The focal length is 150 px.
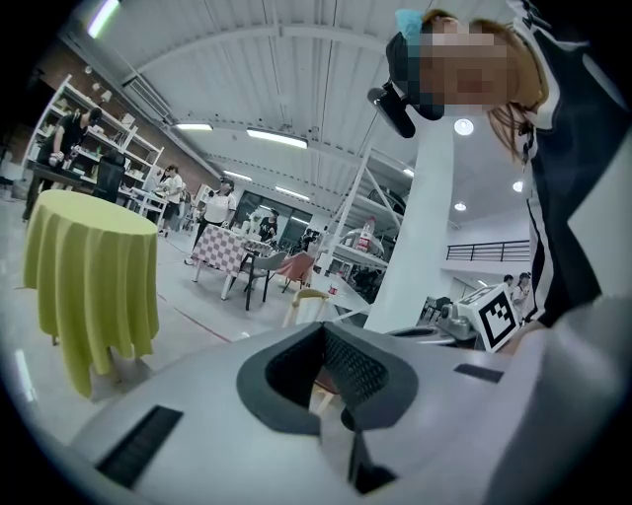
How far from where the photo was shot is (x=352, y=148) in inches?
91.30

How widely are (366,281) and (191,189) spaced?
6.15 metres

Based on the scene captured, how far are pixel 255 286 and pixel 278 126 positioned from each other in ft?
9.54

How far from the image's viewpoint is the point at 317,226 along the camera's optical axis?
185.21 inches

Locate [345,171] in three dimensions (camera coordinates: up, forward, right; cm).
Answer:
(175.4, 306.5, 60.0)

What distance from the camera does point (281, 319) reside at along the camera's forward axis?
1671 mm

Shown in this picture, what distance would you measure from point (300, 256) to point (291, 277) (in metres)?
0.42

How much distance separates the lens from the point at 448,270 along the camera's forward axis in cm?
605.9

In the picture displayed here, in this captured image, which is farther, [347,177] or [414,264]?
[347,177]

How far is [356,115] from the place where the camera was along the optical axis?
64.06 inches

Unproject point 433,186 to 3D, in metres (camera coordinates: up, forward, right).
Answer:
(0.455, 0.874, 0.828)

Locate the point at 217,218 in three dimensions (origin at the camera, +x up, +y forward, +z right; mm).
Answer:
(488, 2042, -1560)

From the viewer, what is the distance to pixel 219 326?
1.04 meters

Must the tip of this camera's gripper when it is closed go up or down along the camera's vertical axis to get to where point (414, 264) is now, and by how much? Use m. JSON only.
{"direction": "down", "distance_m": 0.044}

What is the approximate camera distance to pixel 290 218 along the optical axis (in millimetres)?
4769

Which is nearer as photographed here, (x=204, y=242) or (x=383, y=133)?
(x=204, y=242)

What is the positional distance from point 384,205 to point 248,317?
170.6 cm

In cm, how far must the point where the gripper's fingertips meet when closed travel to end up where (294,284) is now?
346.5

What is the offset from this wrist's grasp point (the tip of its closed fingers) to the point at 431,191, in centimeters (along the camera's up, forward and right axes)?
(46.7, 76.5, 79.5)

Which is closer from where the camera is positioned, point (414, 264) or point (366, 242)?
point (414, 264)

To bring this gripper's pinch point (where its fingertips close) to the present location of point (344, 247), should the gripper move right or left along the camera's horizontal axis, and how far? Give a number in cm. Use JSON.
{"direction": "right", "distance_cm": 18.4}

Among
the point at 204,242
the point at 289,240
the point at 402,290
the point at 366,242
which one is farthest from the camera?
the point at 289,240

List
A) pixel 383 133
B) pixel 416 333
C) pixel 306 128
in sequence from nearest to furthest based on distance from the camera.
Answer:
1. pixel 416 333
2. pixel 383 133
3. pixel 306 128

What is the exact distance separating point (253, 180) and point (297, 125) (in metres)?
3.06

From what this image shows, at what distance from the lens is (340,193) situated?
4.20 meters

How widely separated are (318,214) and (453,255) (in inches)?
264.87

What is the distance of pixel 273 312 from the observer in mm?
1756
